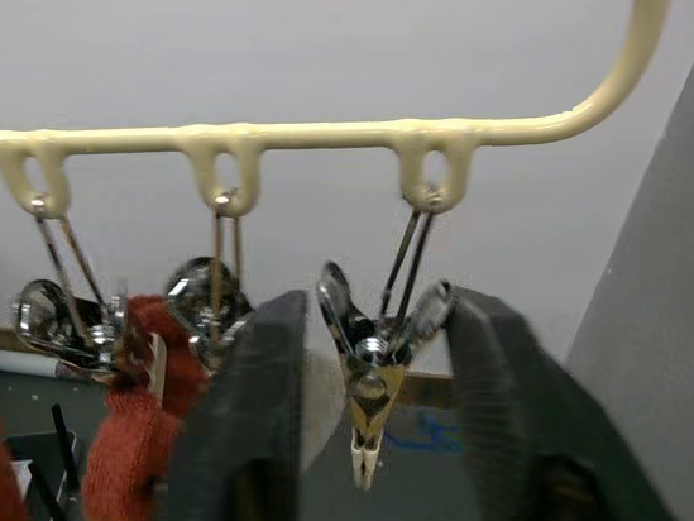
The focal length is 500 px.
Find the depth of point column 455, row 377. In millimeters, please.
I'd say 93 mm.
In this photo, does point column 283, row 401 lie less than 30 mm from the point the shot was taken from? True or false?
false
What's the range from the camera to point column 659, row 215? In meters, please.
Point column 659, row 215 sits about 0.781 m away.
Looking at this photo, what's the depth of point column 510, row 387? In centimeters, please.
7.2 cm from the camera.
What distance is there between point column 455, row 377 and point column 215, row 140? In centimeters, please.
Roughly 7.6 cm.
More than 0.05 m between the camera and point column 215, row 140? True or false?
true
